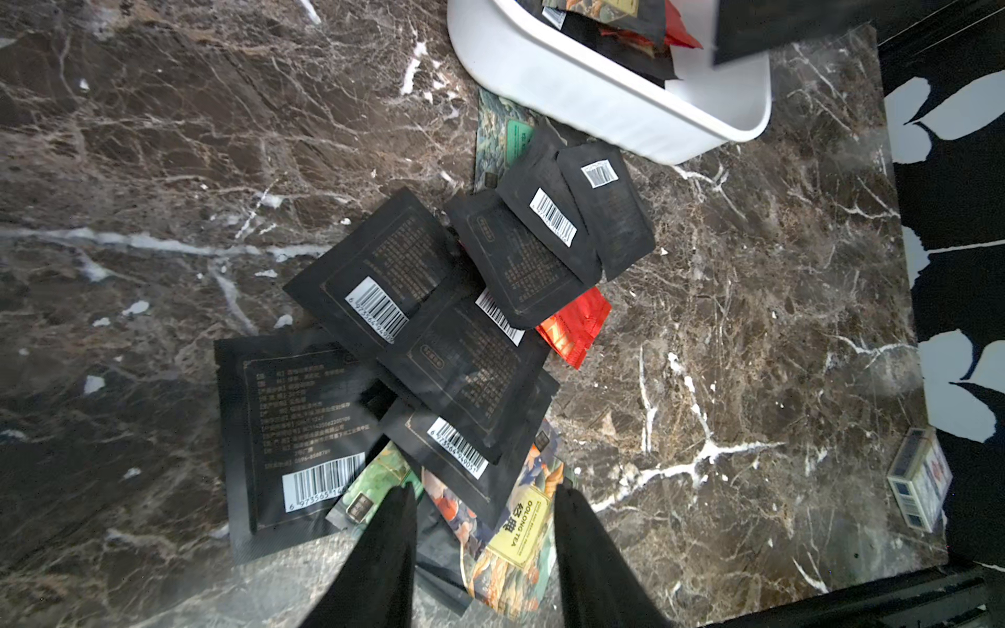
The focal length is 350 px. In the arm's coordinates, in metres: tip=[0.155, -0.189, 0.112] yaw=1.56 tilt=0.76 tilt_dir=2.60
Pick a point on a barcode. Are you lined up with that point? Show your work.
Barcode: pixel (319, 482)
Spot straight below the gripper: (419, 446)
Error right in the picture: about -0.042 m
Error up in the picture: about -0.014 m
Picture right, in the arm's axes = (cos(yaw), sin(yaw)) = (cos(1.56), sin(1.56)) = (0.011, 1.000)
Picture up, in the arm's axes = (-sin(yaw), cos(yaw)) = (-1.000, 0.011)
Move = error right * picture right + error up * picture up = -0.042 * (0.011, 1.000) + (-0.014) * (-1.000, 0.011) = (0.014, -0.042) m
Goal = tip + move = (0.155, -0.189) + (0.014, -0.042) = (0.169, -0.231) m
Distance to move = sqrt(0.014^2 + (-0.042)^2) = 0.044 m
Lined up (within 0.02 m)? 0.044 >= 0.02, so no
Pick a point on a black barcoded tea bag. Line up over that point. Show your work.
Black barcoded tea bag: pixel (594, 168)
Spot straight below the gripper: (419, 446)
Error right in the picture: about 0.121 m
Error up in the picture: about 0.166 m
Picture right, in the arm's axes = (cos(yaw), sin(yaw)) = (cos(1.56), sin(1.56)) = (0.011, 1.000)
Picture up, in the arm's axes = (-sin(yaw), cos(yaw)) = (-1.000, 0.011)
Move = error right * picture right + error up * picture up = 0.121 * (0.011, 1.000) + 0.166 * (-1.000, 0.011) = (-0.165, 0.123) m
Goal = tip + move = (0.155, -0.189) + (-0.165, 0.123) = (-0.010, -0.066) m
Distance to move = sqrt((-0.165)^2 + 0.123^2) = 0.206 m
Lined up already (within 0.02 m)? 0.206 >= 0.02, so no
